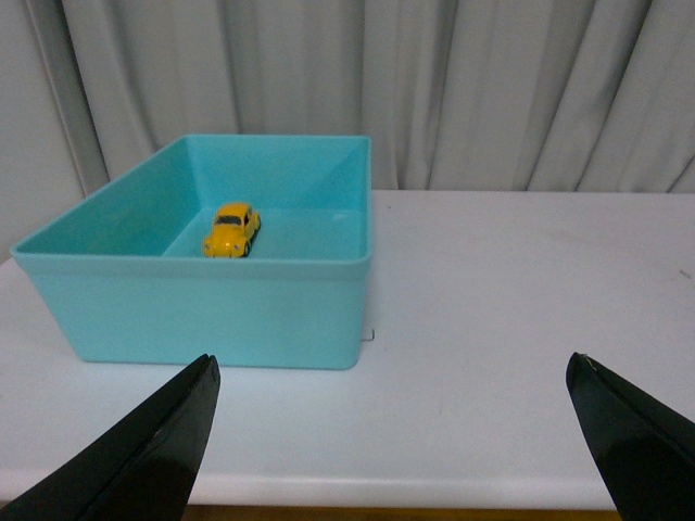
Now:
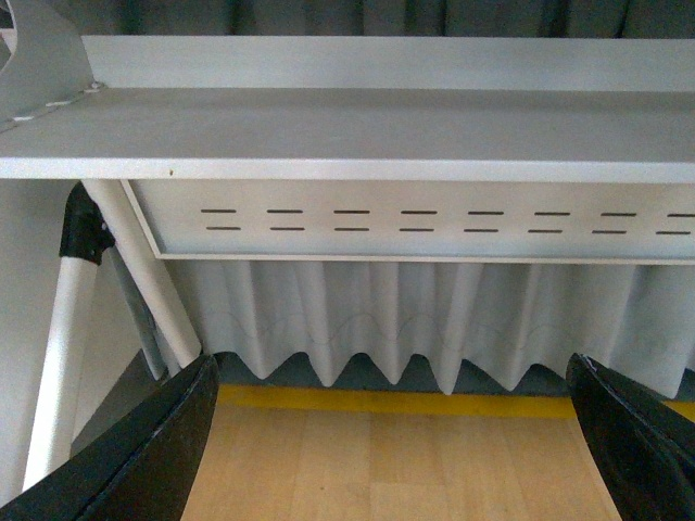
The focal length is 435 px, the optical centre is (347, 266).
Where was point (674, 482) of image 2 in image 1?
on the gripper
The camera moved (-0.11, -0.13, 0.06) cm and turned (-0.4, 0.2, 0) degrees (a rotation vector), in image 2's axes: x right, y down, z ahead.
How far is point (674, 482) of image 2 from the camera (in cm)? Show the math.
Match in image 1: it moves with the camera, so can't triangulate
Estimated depth ≈ 6.9 cm
